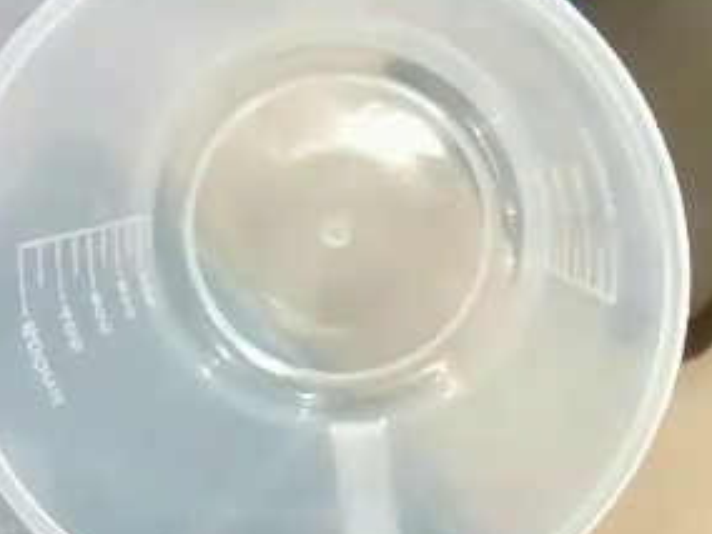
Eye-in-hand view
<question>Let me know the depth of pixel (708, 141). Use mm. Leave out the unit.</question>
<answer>588</answer>
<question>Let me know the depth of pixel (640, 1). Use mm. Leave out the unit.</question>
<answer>596</answer>
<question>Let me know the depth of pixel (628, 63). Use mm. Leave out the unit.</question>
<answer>596</answer>
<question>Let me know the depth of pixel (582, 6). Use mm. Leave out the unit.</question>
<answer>601</answer>
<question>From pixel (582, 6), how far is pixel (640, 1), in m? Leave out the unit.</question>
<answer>0.041</answer>
